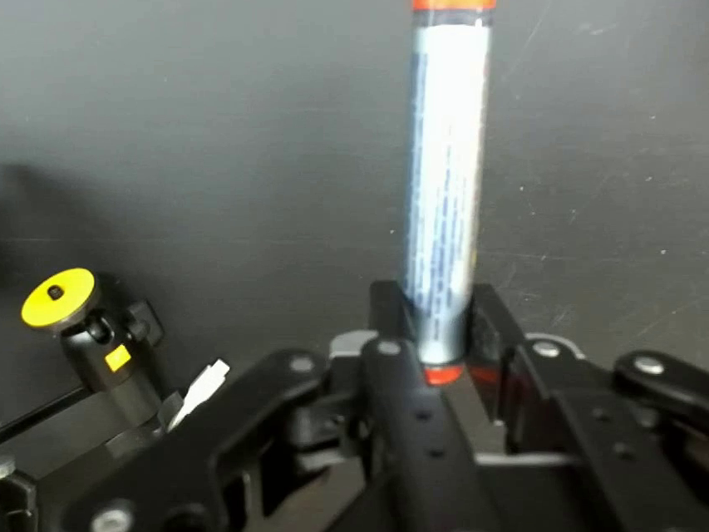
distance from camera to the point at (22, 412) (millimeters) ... 329
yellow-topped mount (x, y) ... (60, 298)
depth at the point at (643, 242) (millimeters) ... 312
